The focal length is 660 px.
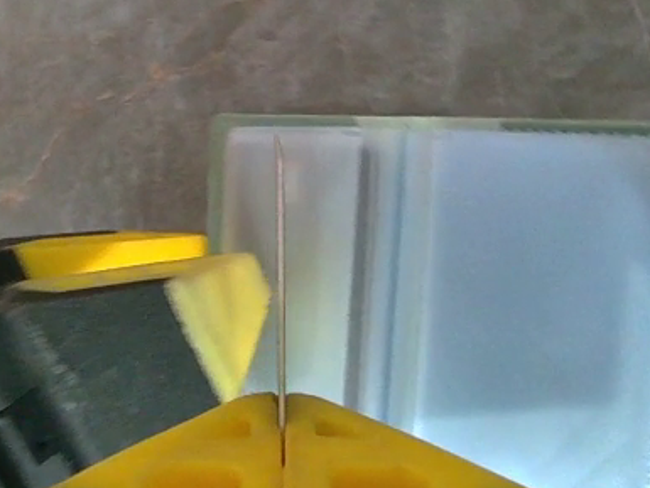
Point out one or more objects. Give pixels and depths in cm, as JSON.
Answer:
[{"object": "card", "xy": [325, 271], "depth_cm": 17.6}]

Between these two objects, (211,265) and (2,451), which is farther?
(211,265)

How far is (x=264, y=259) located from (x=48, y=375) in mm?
71

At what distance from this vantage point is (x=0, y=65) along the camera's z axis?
0.369 metres

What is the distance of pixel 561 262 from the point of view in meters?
0.133

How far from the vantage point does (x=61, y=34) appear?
31.0 centimetres

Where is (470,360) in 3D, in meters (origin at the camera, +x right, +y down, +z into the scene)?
(0.031, 0.025, 0.149)

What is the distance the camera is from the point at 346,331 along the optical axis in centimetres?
17.3

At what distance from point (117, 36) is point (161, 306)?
16.8cm

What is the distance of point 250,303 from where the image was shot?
17.5 cm

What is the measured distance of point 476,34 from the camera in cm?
15.3

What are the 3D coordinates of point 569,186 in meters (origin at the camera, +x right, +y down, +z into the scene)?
(0.048, -0.011, 0.130)

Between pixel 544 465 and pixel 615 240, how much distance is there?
48 millimetres

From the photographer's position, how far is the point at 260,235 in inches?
7.66

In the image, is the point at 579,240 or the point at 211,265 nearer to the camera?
the point at 579,240

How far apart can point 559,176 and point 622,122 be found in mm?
16

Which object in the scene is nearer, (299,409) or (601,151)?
(299,409)

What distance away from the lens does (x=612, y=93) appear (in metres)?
0.133
